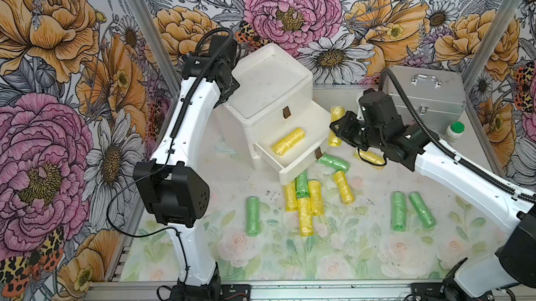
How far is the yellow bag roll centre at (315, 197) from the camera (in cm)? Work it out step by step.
Edge pixels: (315, 179), (315, 215)
Real size ≈ 10.7 cm
Size in pixels = 215 - 179 = 36 px
Focal length ≈ 300 px
Distance from the camera = focal length * real size / size in pixels = 300 * 10.7 / 36 = 89.2 cm
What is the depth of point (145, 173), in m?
0.482
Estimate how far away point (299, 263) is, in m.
0.815
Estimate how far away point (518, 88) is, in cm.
96.9
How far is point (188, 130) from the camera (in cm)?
52.4
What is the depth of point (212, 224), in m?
0.881
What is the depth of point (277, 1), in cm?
99.5
